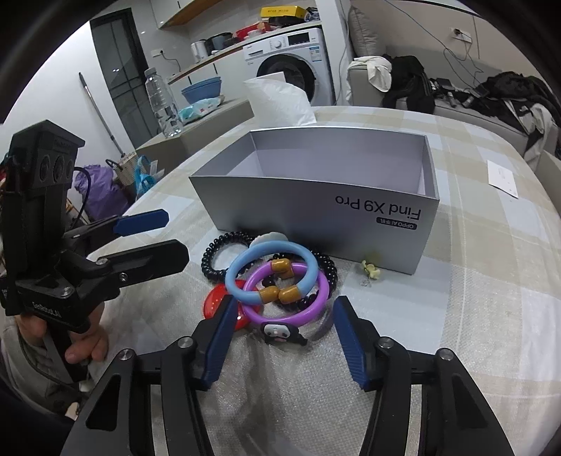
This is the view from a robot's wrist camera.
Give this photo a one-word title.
Accessories
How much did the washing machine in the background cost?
Can't tell from the photo.
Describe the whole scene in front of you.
A grey open box sits on a pale checked tablecloth, with a small pile of colourful hair ties and rings in front of it. A hand holds a black gripper at the left, and your own gripper's fingers reach in from the bottom. Behind the table are a washing machine, a clear bottle, a blue basin and a sofa with dark clothes on it.
So which is further, the small black-and-white clip at <281, 332> or the spot at <290, 191>?
the spot at <290, 191>
For this image, is the yellow flower earring at <368, 270> less than 3in away from the camera? (Y/N)
N
Distance between the spot at <350, 187> and the spot at <181, 245> please
Use inches.
roughly 3.7in
Guess how far the open grey box at <316, 207> is from the lens. Use inches.
roughly 5.0in
